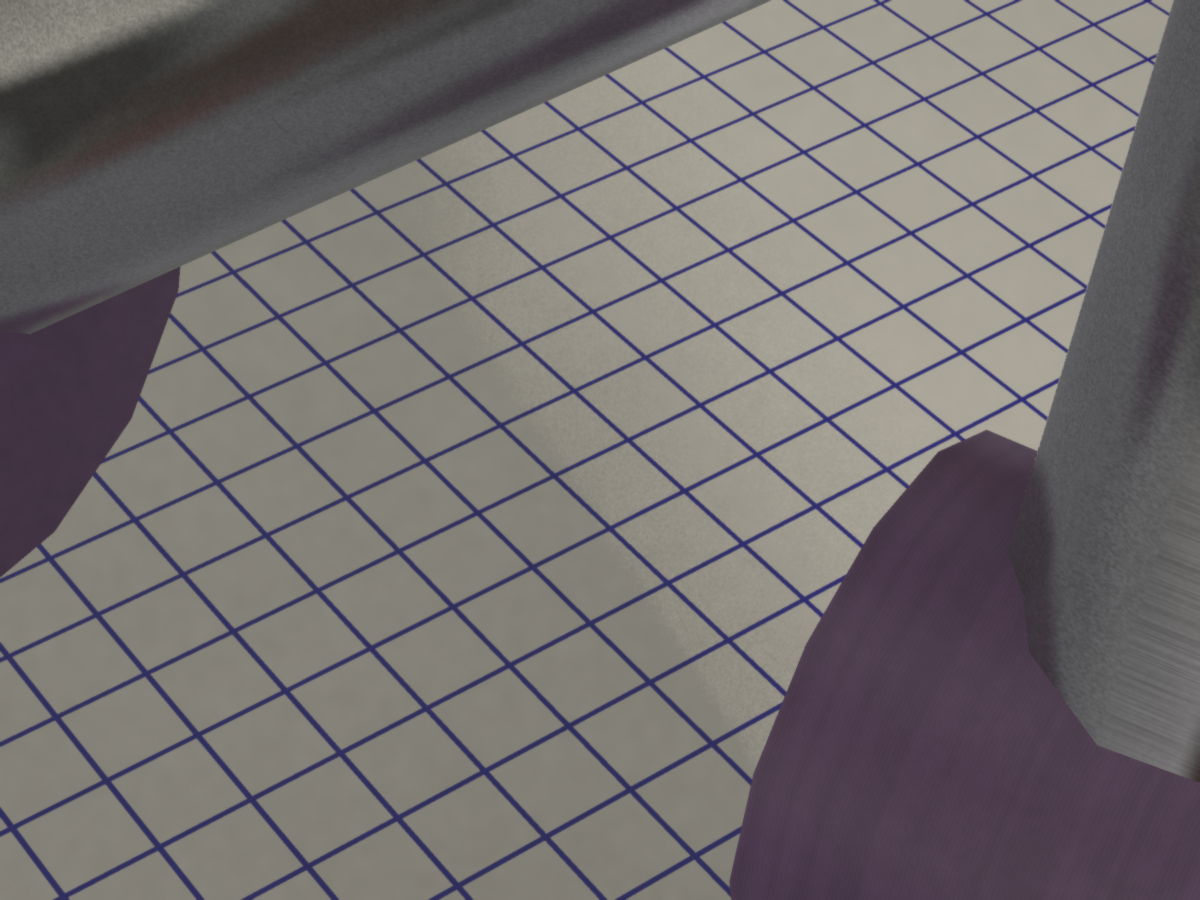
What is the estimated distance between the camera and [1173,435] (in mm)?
346

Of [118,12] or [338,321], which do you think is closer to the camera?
[118,12]

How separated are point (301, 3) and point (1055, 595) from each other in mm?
129

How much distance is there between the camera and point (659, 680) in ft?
2.209

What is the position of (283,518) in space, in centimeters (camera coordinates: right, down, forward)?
(-8.3, 1.8, 71.3)

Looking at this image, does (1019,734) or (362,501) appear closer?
(1019,734)

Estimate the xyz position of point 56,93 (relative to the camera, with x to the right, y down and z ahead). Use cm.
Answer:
(-6.5, -4.3, 32.4)

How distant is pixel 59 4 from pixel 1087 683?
15.9 centimetres

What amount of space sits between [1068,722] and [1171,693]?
0.63 inches

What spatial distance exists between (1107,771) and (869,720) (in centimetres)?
3.3

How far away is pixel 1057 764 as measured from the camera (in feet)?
1.191

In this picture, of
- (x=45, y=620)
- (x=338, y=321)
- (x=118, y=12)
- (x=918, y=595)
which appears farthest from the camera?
(x=338, y=321)

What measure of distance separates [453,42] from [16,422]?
0.088 metres

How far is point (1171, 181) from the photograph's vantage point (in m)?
0.342

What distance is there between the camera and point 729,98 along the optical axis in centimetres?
86.0

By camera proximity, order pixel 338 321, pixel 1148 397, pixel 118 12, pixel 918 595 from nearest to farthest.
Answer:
pixel 118 12
pixel 1148 397
pixel 918 595
pixel 338 321

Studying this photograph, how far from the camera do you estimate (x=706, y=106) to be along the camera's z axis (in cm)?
85.6

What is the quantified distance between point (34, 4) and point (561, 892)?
1.130 feet

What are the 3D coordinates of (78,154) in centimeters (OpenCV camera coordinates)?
(-6.3, -3.6, 32.8)

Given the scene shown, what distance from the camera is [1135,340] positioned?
349mm

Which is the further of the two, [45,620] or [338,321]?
[338,321]

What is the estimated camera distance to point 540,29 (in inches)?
12.76

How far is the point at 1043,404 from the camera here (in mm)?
754
